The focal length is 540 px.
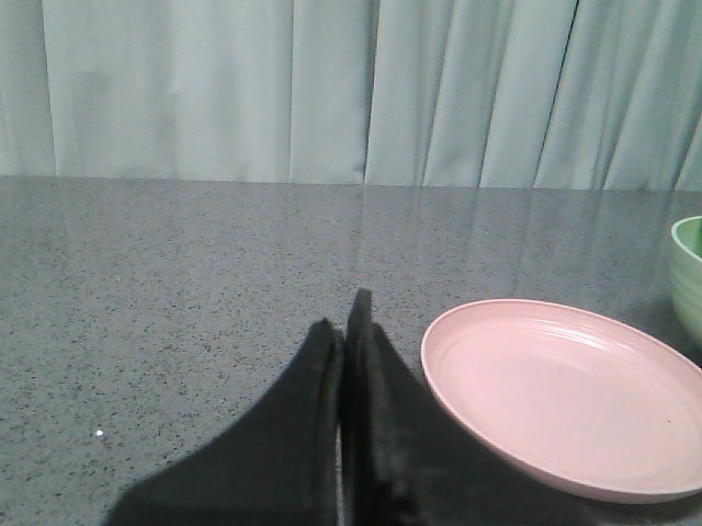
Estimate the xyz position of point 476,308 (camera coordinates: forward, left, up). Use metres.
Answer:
(0.438, -0.102, -0.057)

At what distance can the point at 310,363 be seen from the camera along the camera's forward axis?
9.8 centimetres

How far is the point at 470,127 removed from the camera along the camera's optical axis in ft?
2.741

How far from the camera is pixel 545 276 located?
1.857 feet

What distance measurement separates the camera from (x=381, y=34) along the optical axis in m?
0.741

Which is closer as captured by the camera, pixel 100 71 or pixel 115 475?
pixel 115 475

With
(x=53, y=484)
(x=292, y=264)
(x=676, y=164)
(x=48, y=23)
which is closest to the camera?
(x=53, y=484)

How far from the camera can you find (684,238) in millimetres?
475

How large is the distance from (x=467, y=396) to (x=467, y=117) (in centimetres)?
55.7

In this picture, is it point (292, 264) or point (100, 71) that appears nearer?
point (292, 264)

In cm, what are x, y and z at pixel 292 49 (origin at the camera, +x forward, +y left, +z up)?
(73.7, 8.1, 25.8)

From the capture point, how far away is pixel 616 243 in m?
0.671

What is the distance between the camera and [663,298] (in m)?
0.537

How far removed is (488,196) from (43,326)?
0.616 meters

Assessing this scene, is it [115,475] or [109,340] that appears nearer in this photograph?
[115,475]

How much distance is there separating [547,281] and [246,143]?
46.1 centimetres

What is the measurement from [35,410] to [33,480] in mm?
60

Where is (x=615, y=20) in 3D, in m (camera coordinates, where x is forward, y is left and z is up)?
(0.800, -0.390, 0.323)

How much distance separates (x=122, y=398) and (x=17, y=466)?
2.68 inches

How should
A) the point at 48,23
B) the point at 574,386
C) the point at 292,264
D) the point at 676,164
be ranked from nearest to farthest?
the point at 574,386 < the point at 292,264 < the point at 48,23 < the point at 676,164

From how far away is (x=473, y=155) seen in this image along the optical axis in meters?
0.858

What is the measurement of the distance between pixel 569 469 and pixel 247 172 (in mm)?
612

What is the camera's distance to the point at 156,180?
77.6 cm
